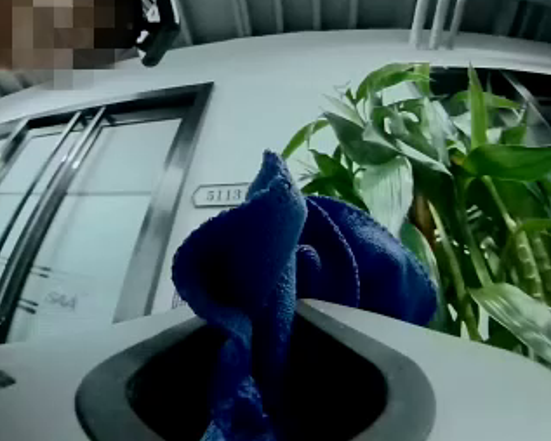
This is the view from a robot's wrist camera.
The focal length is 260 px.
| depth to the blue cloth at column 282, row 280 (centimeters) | 9.4 |
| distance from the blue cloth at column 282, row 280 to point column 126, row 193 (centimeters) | 131.5 |
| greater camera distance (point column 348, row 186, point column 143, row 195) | point column 143, row 195 |
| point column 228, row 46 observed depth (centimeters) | 174.0 |
